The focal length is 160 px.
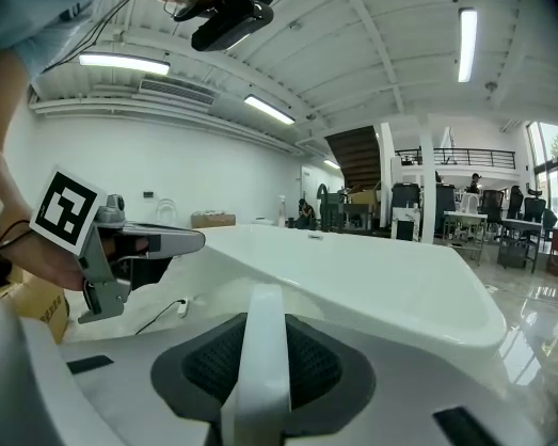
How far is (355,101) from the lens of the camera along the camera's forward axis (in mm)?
2674

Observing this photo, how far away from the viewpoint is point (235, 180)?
146.91 inches

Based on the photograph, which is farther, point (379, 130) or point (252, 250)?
point (379, 130)

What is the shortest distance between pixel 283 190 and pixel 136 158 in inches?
149.05

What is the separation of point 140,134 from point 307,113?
3232 mm

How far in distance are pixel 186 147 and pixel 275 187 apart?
8.453 ft

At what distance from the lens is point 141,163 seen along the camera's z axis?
228.9 centimetres

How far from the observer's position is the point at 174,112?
90.30 inches

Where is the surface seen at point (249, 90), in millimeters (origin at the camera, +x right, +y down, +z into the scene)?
(-485, -2377, 2440)

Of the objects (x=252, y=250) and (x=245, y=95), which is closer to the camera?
(x=252, y=250)

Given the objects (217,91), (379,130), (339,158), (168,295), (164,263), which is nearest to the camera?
(164,263)

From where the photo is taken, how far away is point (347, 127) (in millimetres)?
3306

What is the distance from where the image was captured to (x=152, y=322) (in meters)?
0.72

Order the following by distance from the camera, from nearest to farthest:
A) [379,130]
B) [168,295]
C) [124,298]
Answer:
1. [124,298]
2. [168,295]
3. [379,130]

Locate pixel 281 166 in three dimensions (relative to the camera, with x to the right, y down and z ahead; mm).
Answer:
(76, -1698, 4816)

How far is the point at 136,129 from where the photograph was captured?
2.14m

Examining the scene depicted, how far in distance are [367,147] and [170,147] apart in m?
4.55

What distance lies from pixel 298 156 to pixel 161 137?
412.7 centimetres

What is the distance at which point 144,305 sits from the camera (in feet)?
2.84

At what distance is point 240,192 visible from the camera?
12.632 feet

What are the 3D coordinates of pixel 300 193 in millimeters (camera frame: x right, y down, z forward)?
(728, -1001, 5493)

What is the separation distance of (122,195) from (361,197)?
447.9 cm

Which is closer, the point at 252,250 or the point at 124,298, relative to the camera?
the point at 124,298
